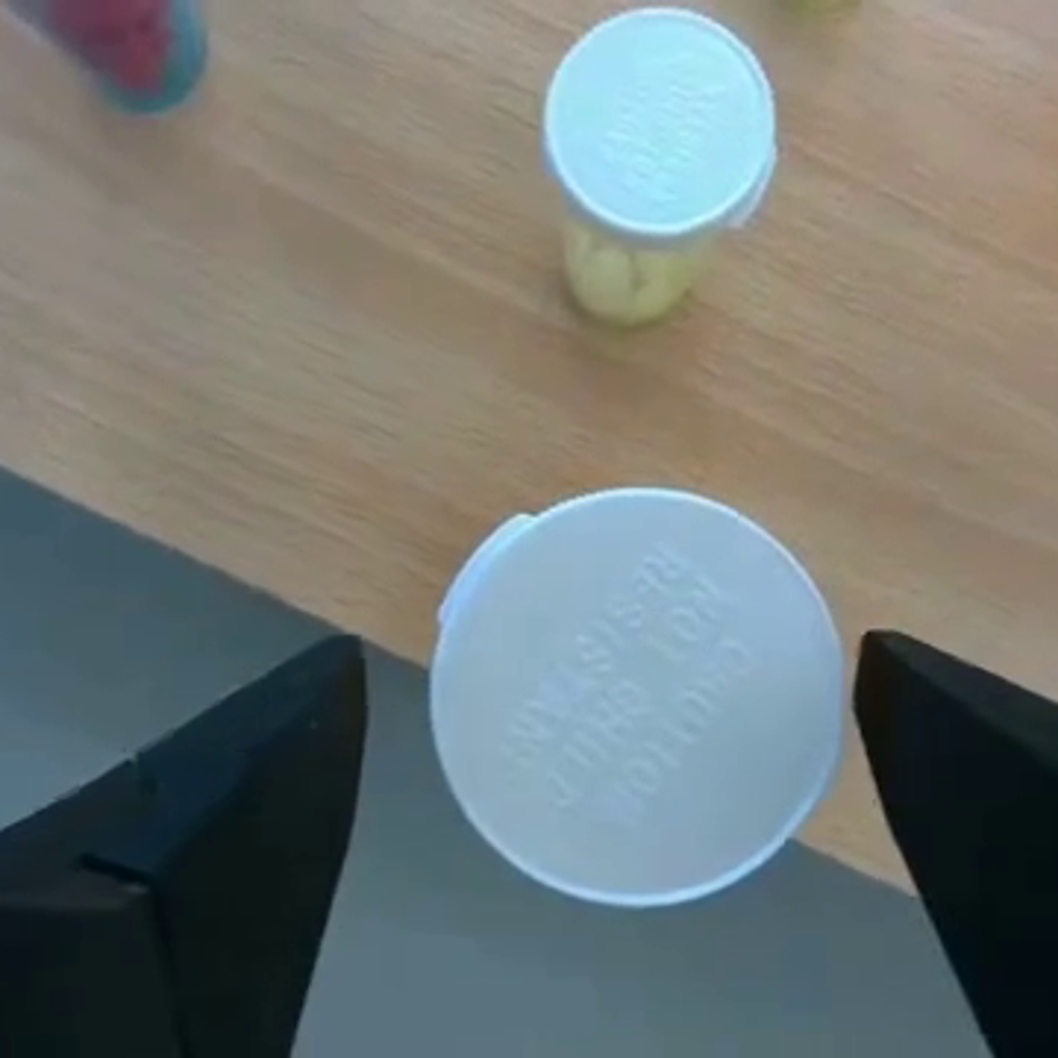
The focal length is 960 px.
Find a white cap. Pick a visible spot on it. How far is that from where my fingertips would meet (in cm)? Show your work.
Where the fingertips would meet: pixel (631, 688), depth ≈ 10.9 cm
White cap: pixel (639, 662), depth ≈ 9.9 cm
Ahead = object depth - fingertip depth = 9.9 - 10.9 = -1.0 cm
Right of the fingertips ≈ 0.0 cm
Down from the fingertips ≈ -0.4 cm
Total distance = sqrt(ahead^2 + right^2 + down^2) = sqrt((-1.0)^2 + 0.0^2 + (-0.4)^2) = 1.1 cm
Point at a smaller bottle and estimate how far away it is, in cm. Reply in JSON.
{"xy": [154, 60], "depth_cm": 15.8}
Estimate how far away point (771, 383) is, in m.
0.167
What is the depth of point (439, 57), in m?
0.168
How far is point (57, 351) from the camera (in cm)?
17.0
